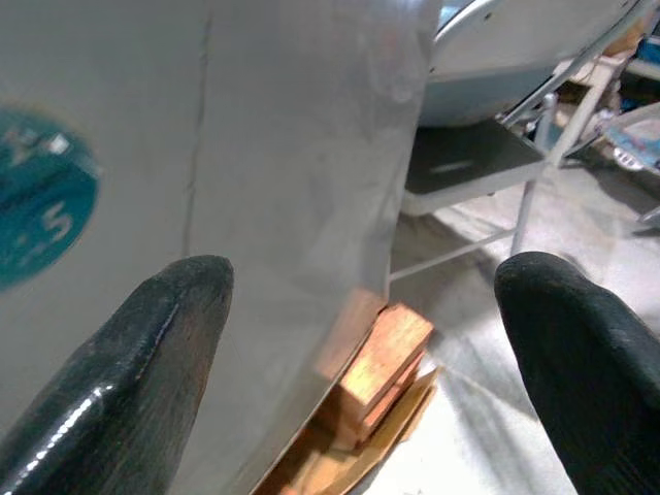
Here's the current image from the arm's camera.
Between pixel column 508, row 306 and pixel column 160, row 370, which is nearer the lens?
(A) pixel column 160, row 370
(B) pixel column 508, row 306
(A)
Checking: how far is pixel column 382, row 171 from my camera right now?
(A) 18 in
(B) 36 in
(A)
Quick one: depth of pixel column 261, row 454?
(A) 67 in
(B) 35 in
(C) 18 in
(C)
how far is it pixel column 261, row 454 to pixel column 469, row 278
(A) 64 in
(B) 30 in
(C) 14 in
(B)
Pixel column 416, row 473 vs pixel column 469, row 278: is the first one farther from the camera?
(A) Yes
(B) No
(B)
